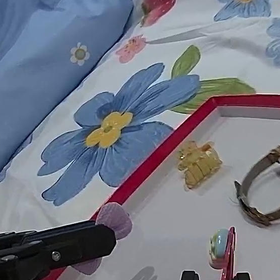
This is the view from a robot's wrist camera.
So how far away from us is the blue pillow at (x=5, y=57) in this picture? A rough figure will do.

29 in.

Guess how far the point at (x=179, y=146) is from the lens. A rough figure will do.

13 in.

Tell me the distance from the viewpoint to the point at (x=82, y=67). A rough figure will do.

27 in.

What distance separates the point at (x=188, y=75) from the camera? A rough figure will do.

18 in.

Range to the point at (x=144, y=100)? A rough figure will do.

19 in.

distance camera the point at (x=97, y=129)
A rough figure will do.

20 in.

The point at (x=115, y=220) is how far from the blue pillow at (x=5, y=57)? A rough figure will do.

27 in.

